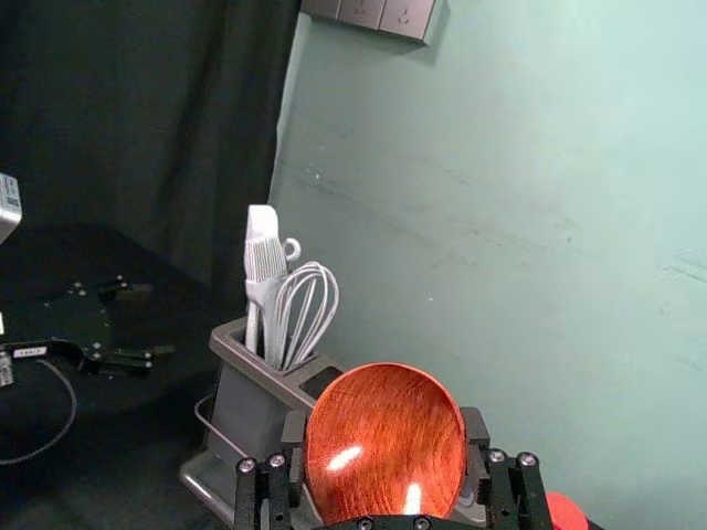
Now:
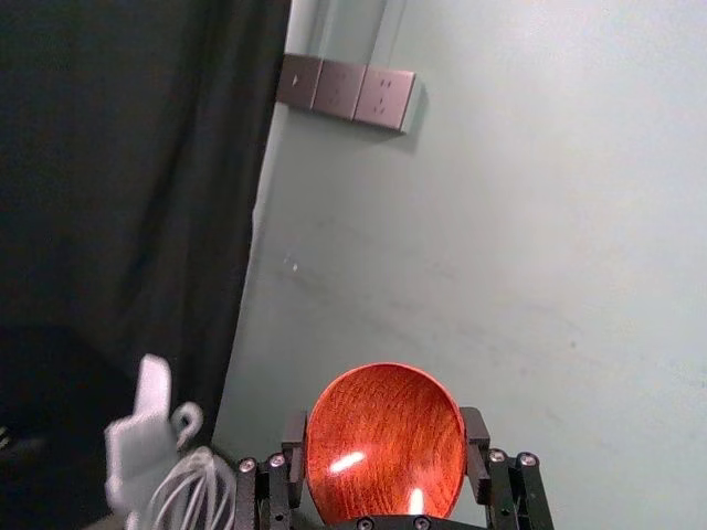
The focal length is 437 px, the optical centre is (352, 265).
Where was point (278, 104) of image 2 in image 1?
[302, 15]
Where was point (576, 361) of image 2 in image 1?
[570, 253]
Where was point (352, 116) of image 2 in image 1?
[377, 26]
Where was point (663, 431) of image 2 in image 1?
[638, 309]
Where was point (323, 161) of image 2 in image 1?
[345, 73]
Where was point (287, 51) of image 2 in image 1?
out of view
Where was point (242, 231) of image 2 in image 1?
[268, 141]
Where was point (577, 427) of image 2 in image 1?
[566, 310]
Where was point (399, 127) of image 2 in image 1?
[422, 38]
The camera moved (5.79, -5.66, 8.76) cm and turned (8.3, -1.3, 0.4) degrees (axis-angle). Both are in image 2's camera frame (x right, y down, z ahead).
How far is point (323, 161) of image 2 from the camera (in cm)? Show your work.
In image 1: (345, 73)
Lens distortion: small
Without the rotation = (345, 73) rotated by (-8.3, 1.3, -0.4) degrees = (354, 145)
Parallax in x = 354 - 323 = 31 px
Pixels from centre = 354 - 352 = 2 px
Depth = (focal length * move right - pixels from centre * move ahead) / parallax = (437 * 5.79 - 2 * 8.76) / 31 = (2530.23 - 17.52) / 31 = 2512.71 / 31 = 81.1 cm
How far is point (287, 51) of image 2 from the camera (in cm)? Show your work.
In image 1: out of view, so can't triangulate
Depth: about 77.7 cm
